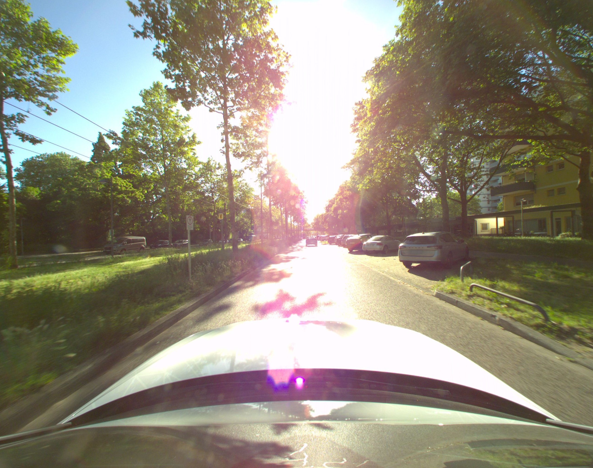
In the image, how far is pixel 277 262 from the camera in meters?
13.6

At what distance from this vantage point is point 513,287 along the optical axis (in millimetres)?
5106

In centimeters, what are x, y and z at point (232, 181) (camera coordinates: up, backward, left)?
(261, -1136, 322)

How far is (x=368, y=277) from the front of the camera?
26.3 feet

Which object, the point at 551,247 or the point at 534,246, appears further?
the point at 534,246

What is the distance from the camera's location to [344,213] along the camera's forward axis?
49.8 metres

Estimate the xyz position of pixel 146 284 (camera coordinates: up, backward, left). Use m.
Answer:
(-1.20, -5.47, 3.60)

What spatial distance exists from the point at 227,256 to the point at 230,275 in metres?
3.02

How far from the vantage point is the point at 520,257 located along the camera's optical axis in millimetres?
9793

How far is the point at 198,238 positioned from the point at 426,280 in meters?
68.4

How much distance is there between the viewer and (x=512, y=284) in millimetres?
5407

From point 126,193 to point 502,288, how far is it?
36.4 m

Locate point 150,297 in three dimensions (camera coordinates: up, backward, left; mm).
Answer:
(-1415, -5110, 3287)

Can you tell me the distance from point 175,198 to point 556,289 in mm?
45098

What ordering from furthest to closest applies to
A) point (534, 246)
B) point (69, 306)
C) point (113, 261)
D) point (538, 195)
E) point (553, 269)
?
point (538, 195)
point (113, 261)
point (534, 246)
point (553, 269)
point (69, 306)

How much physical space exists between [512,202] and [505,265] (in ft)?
104

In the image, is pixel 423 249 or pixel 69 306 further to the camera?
pixel 423 249

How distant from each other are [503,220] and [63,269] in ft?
162

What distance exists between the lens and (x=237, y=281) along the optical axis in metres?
7.78

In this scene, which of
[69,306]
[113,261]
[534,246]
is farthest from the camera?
[113,261]

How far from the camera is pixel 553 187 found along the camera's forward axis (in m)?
25.1

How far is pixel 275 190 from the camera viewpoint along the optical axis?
3501cm

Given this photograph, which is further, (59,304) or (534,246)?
(534,246)
